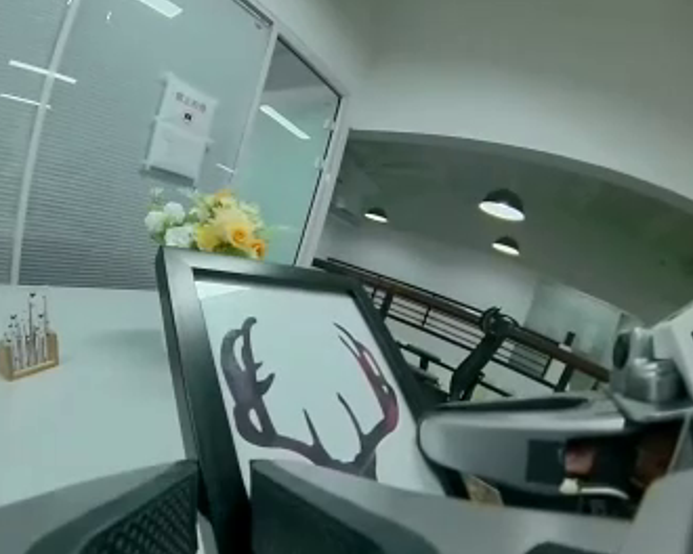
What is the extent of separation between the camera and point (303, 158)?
8.063ft

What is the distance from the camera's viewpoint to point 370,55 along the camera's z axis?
2813 mm

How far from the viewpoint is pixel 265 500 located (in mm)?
88

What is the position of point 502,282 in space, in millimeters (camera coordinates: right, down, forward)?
(2519, 62, 5291)

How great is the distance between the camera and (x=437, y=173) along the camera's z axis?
5.24m

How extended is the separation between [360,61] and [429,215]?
10.827 feet

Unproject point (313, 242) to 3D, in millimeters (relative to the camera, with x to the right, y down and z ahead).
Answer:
(-266, -296, 2724)

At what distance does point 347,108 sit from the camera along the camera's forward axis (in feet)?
8.82

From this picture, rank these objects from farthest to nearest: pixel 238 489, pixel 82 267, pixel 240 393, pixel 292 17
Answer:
1. pixel 292 17
2. pixel 82 267
3. pixel 240 393
4. pixel 238 489

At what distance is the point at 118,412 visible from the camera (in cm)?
35.5

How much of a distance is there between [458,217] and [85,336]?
223.49 inches

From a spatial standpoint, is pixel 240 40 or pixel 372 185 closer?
pixel 240 40

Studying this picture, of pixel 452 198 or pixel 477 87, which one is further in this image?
pixel 452 198

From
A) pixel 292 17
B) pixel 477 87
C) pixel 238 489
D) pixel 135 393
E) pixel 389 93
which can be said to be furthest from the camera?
pixel 389 93

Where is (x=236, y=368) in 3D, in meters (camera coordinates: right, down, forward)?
(-0.044, 0.039, 0.123)

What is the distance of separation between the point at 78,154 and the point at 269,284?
1478mm

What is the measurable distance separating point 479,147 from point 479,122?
0.19 metres

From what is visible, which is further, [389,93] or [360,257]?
[360,257]

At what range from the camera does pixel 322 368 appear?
0.15 metres

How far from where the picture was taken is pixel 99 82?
0.99 metres

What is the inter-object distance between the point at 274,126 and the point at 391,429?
7.595 ft

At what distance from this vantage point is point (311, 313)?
169mm

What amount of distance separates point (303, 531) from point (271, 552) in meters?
0.02
